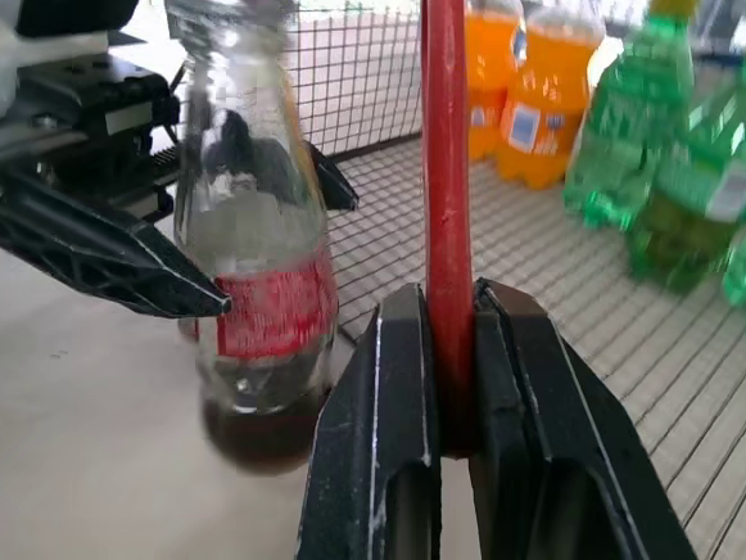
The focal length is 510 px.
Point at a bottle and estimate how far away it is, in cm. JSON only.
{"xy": [547, 100], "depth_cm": 36.6}
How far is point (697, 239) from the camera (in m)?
0.293
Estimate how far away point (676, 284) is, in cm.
31.7
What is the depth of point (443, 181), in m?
0.079
